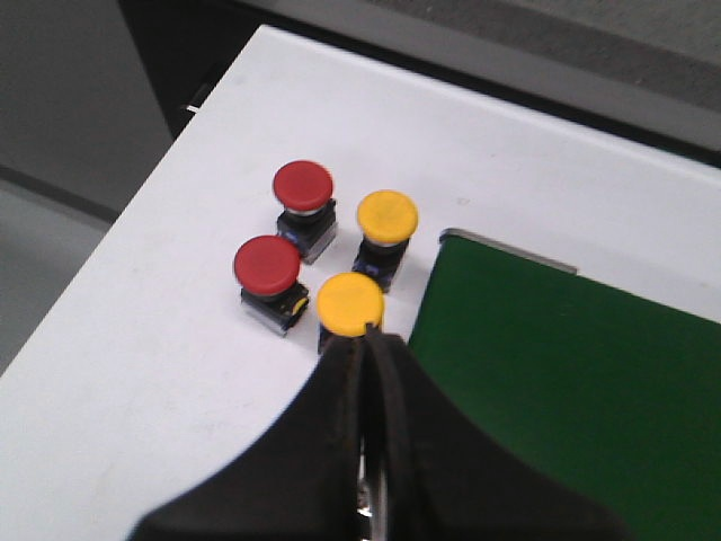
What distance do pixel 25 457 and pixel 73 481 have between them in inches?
1.34

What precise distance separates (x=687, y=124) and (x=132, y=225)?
43.3cm

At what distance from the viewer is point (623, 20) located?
0.396 metres

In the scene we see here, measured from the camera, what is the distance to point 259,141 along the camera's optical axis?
44.8cm

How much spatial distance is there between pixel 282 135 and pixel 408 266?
0.154 metres

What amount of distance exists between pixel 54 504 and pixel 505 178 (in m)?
0.372

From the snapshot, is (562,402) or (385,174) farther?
(385,174)

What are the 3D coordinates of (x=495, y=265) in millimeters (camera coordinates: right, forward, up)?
(79, 325, -12)

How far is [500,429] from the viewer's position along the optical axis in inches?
11.09

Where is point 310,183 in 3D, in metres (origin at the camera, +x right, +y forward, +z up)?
(-0.032, 0.341, 0.038)

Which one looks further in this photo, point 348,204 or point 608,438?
point 348,204

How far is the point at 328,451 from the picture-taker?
7.3 cm

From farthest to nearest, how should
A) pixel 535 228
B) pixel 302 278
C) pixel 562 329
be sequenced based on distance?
pixel 535 228 > pixel 302 278 > pixel 562 329

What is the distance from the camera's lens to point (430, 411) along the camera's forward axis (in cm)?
8.5

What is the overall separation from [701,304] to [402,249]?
0.217 m

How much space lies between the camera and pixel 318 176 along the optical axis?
0.344 metres

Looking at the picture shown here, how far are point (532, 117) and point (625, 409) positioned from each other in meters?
0.267

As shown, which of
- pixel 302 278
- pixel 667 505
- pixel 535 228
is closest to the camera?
pixel 667 505

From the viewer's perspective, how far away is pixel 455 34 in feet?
1.478

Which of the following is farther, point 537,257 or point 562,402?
point 537,257

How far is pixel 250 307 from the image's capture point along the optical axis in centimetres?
35.1

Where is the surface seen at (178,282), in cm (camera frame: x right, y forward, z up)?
(-12.7, 38.6, -2.6)

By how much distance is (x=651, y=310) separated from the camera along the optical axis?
0.316 m
